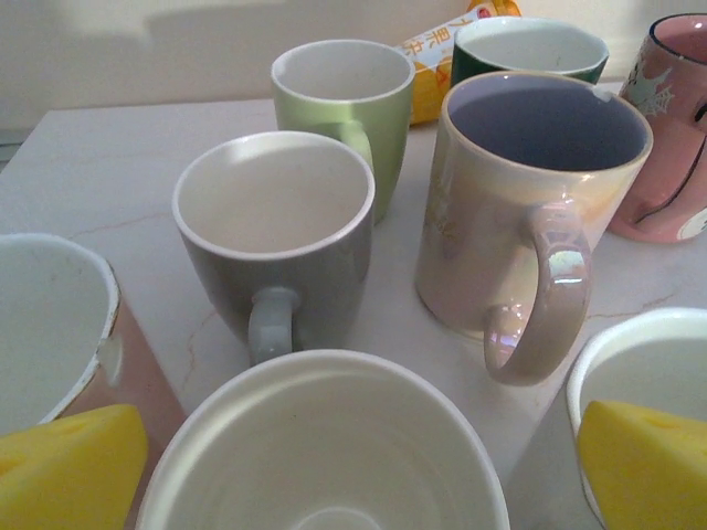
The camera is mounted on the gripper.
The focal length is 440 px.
Of the two, the grey mug seen at (277, 236) and the white mug seen at (333, 443), which one is farther back? Format: JSON
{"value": "grey mug"}
Compute the real length of the pearly cream mug seen at (530, 199). (Unit: centimetres) Format: JSON
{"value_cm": 13.5}
Compute the depth of the pearly cream mug seen at (530, 199) in camera coordinates. (Unit: centimetres) Format: JSON
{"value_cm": 16.4}
